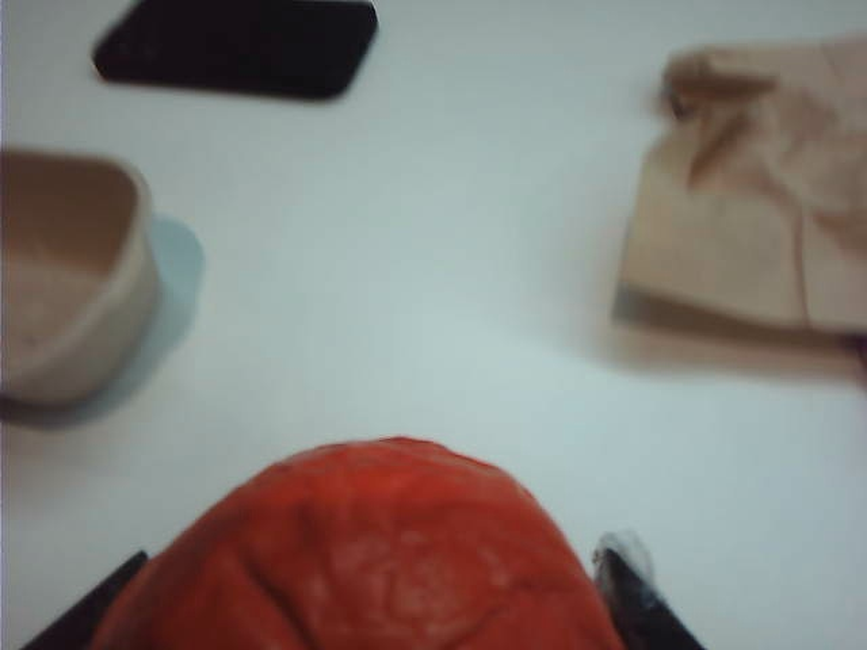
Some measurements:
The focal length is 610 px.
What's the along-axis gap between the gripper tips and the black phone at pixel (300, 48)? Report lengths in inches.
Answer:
Around 12.9 inches to go.
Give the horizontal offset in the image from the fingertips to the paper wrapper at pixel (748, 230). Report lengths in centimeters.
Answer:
Around 12.2 centimeters to the right.
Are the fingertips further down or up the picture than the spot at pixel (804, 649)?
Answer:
The fingertips are further up in the picture.
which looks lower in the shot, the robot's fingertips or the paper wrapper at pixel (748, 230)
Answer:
The robot's fingertips are lower in the shot.
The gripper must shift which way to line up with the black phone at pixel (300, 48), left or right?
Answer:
Left.
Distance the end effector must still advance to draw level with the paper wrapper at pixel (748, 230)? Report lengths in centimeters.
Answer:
Around 15.8 centimeters to go.
